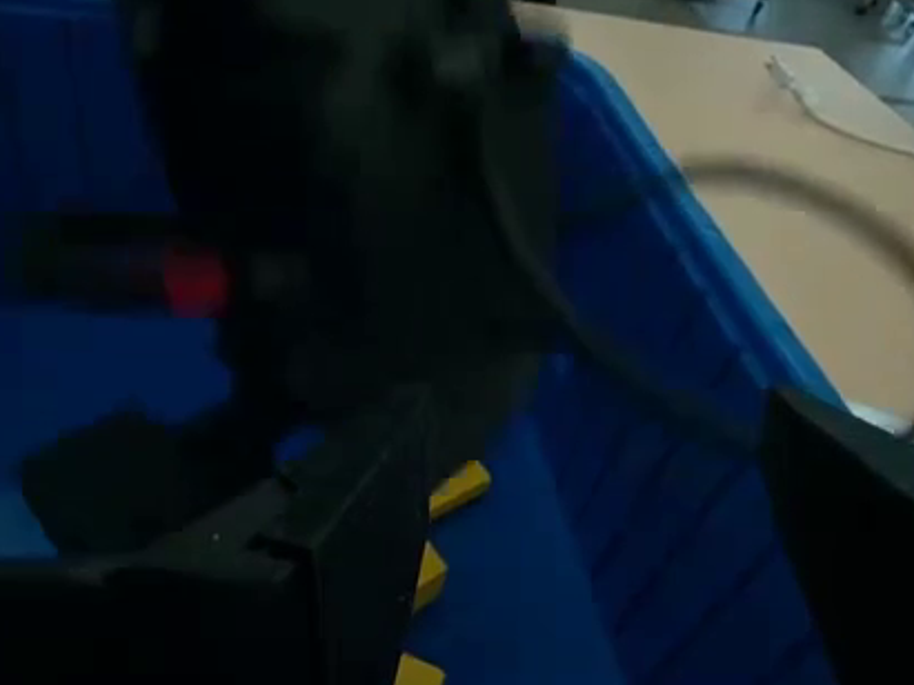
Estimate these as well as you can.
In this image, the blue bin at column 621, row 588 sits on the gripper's right.
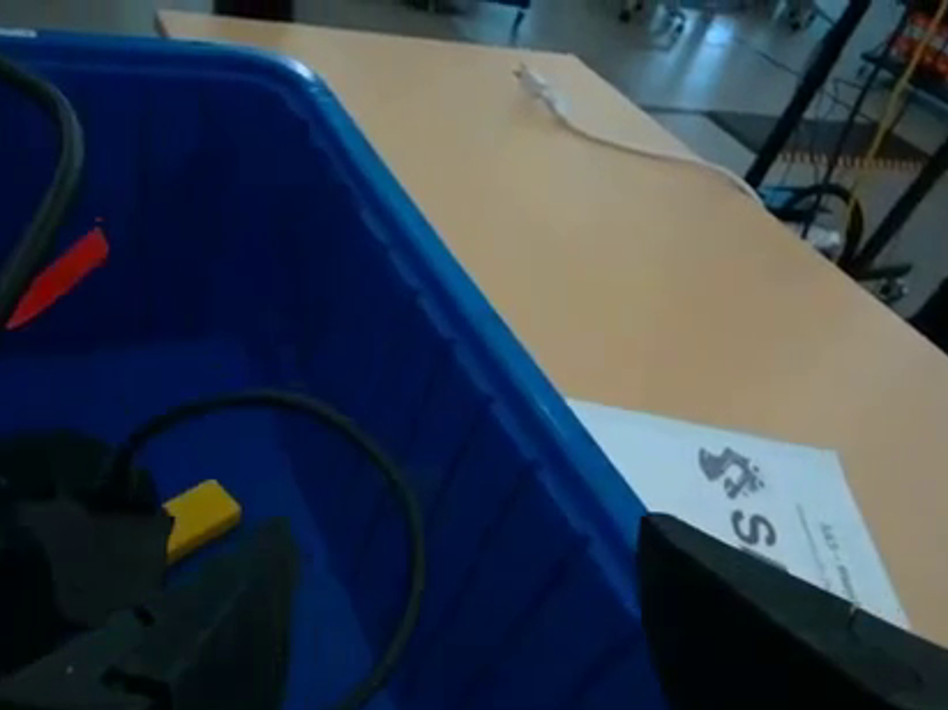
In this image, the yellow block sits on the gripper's left.
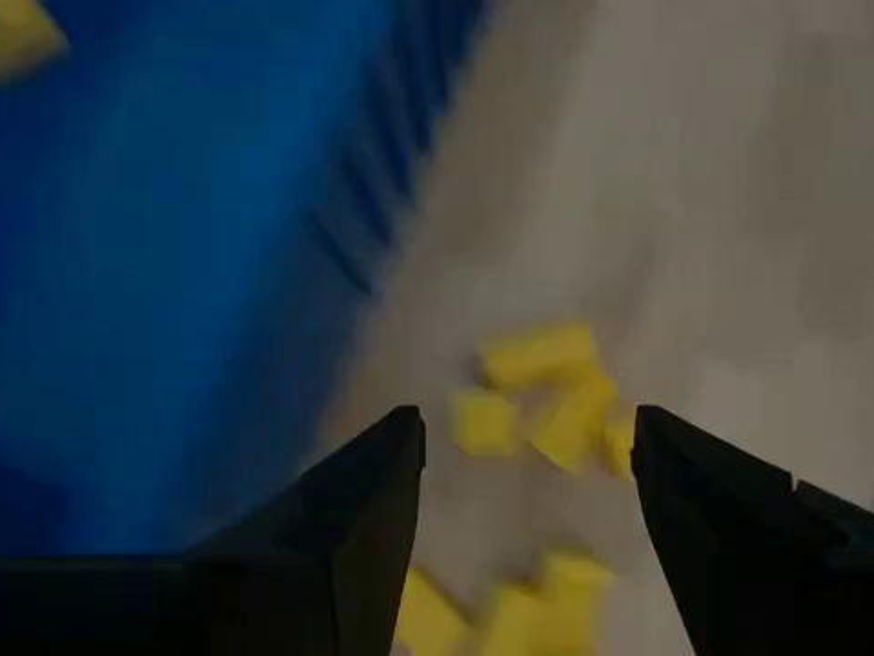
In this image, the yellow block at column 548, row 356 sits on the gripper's right.
